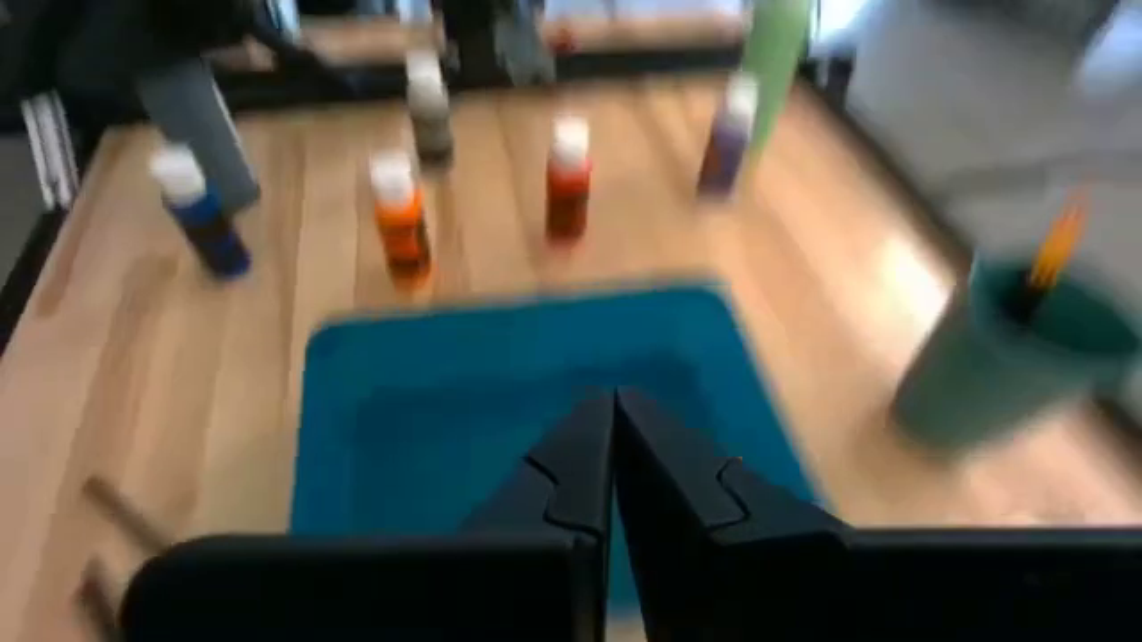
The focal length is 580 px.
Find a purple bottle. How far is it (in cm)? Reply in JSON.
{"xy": [732, 131], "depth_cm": 46.9}
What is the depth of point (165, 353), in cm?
39.4
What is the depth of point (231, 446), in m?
0.355
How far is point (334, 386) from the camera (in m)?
0.351
